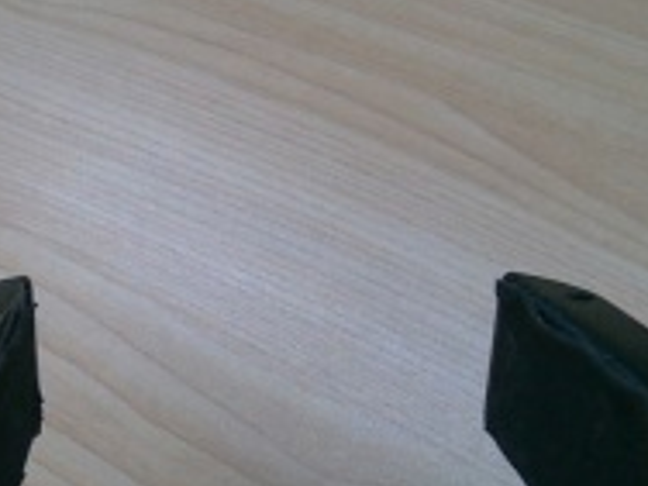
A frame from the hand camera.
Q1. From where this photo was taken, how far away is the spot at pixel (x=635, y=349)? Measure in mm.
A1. About 82 mm from the camera.

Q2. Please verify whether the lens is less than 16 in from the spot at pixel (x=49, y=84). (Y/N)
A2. Y

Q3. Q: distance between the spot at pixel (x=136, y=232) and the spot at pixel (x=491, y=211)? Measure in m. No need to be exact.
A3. approx 0.10 m

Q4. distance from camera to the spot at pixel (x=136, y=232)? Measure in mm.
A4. About 205 mm from the camera.

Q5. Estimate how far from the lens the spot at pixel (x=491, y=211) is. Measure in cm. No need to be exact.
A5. It's roughly 21 cm from the lens.

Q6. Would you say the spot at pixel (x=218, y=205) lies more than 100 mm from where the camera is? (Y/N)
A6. Y

